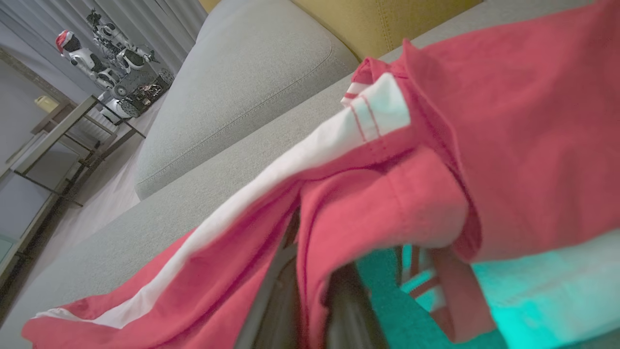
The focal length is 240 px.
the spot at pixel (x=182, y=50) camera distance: 3.0 m
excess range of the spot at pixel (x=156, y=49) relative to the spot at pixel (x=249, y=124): 2.5 m
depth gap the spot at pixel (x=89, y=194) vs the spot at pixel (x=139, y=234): 1.6 m
